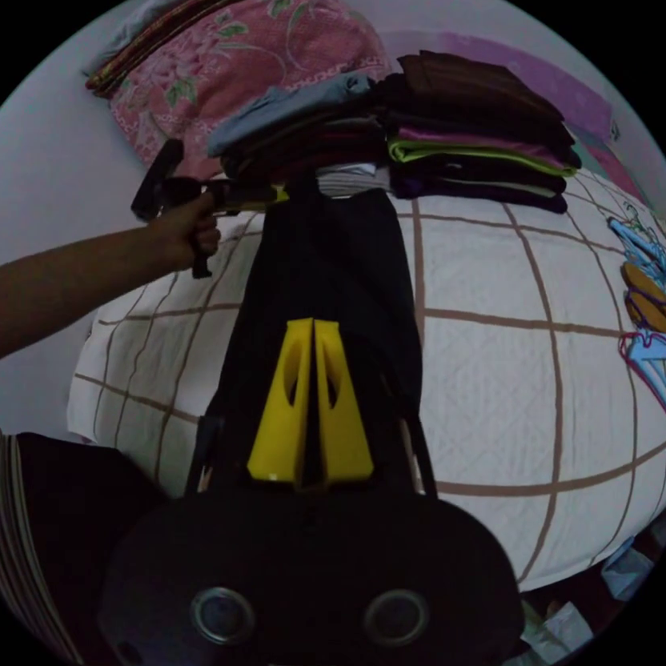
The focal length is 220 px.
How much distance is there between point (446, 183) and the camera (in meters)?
0.378

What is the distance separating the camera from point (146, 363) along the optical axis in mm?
414

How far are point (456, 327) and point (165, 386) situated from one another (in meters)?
0.534

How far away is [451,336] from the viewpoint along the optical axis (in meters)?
0.281

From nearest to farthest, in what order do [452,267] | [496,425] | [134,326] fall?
[496,425] → [452,267] → [134,326]

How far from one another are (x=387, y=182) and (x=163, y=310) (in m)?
0.625

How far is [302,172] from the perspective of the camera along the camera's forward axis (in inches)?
16.96

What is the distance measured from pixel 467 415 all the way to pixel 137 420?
0.622 meters

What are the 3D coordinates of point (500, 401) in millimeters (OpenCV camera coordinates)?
(214, 80, 230)

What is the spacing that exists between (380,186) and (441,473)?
1.747 feet

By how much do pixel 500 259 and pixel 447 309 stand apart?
0.496 feet

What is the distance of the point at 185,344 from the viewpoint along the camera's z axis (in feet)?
1.318

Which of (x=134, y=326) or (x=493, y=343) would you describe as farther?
(x=134, y=326)

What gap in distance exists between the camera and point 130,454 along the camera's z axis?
0.321 meters

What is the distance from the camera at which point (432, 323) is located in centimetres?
29.5

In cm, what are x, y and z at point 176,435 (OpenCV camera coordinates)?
(-28.4, 18.1, 31.6)

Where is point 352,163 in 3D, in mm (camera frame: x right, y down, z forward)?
(48, -370, 414)

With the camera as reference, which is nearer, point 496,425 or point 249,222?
point 496,425

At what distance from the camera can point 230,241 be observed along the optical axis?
1.717 feet

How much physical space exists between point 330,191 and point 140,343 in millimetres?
608

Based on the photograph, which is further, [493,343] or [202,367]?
[202,367]

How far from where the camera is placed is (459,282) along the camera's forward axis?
310 millimetres

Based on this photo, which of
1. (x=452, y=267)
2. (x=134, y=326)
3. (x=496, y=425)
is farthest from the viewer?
(x=134, y=326)
